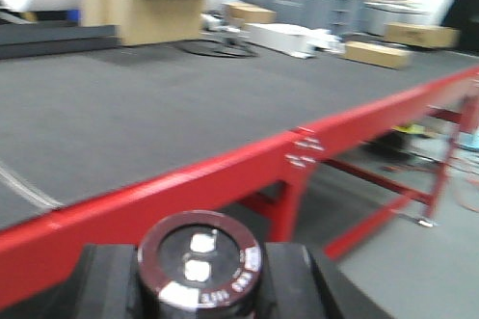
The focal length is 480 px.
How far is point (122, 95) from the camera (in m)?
1.039
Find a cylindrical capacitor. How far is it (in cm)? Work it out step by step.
Pixel: (199, 256)
Opposite edges: (143, 307), (253, 299)
Span in the image = sqrt((253 - 143)^2 + (307 - 299)^2) = 110 px
Actual span ≈ 2.4 cm
Distance from the camera = focal length * actual span / span in the image = 480 * 2.4 / 110 = 10.5 cm
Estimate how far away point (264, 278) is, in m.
0.103
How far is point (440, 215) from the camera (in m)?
3.309
